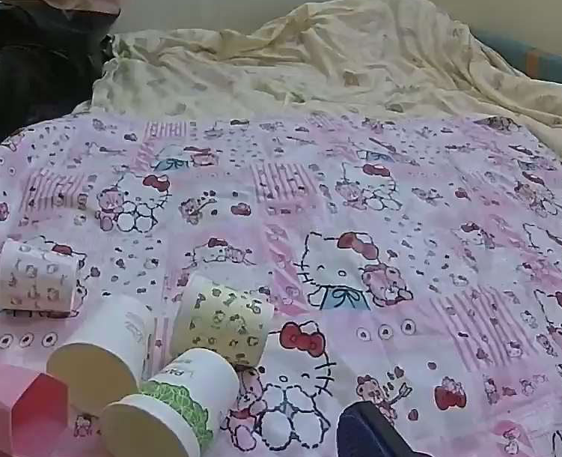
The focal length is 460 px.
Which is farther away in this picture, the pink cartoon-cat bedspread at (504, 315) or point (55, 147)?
Point (55, 147).

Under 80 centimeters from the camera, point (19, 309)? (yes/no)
Yes.

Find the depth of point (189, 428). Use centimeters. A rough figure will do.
About 25 centimeters.

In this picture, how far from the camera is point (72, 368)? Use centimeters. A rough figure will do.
About 28 centimeters.

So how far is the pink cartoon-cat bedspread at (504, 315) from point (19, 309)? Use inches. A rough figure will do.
About 18 inches.

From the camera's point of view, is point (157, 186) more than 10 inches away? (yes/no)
Yes.

